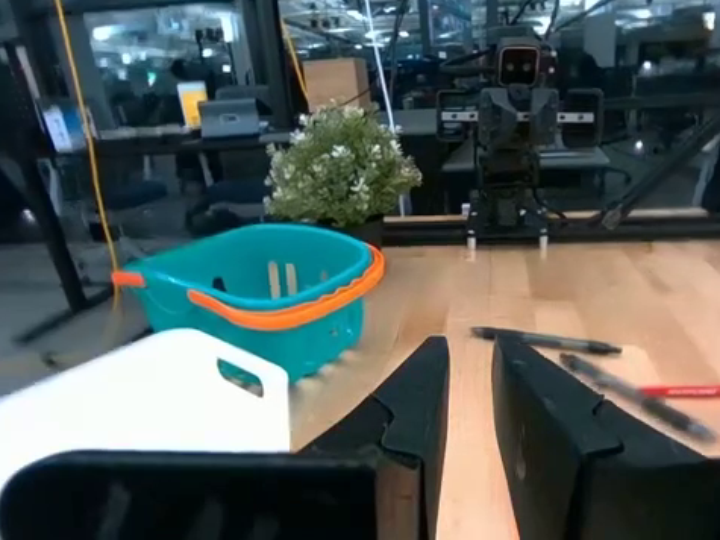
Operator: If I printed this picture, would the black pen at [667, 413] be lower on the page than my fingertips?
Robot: yes
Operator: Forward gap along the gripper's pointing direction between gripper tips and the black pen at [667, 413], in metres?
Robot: 0.201
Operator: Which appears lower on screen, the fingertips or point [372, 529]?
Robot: point [372, 529]
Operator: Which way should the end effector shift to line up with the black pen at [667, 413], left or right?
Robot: right
